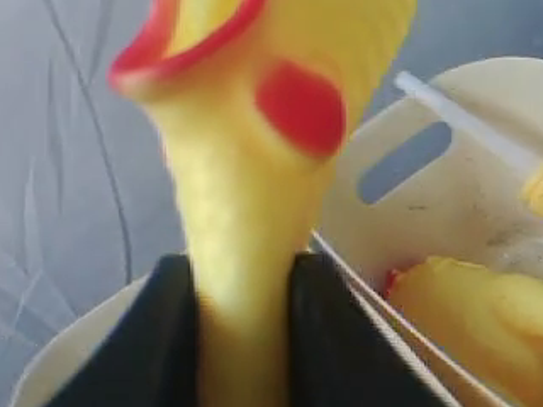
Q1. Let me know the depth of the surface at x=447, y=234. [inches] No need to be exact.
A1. Roughly 22 inches

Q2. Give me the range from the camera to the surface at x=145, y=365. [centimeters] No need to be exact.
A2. Roughly 9 centimeters

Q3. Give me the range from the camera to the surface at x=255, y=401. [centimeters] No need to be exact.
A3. Roughly 11 centimeters

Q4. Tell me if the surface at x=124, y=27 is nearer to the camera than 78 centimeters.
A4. Yes

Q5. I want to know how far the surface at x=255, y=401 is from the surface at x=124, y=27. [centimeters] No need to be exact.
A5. Roughly 49 centimeters

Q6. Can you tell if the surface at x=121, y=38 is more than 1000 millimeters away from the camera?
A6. No

